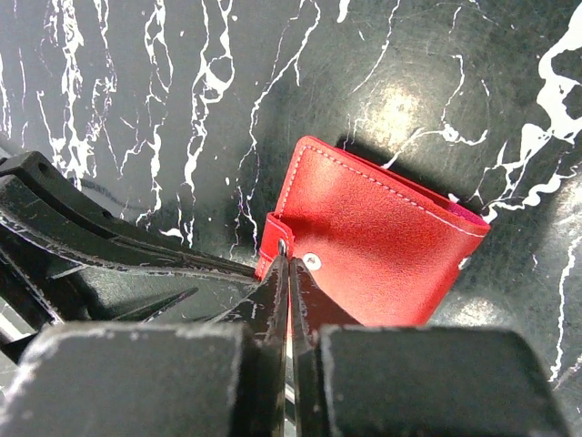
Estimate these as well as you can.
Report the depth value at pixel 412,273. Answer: 0.139 metres
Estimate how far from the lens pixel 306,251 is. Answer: 0.162 metres
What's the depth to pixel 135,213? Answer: 0.262 metres
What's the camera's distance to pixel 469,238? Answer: 0.125 metres
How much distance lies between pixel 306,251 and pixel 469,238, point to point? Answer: 0.068 metres
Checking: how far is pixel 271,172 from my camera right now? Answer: 0.187 metres
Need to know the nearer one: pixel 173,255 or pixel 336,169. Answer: pixel 336,169
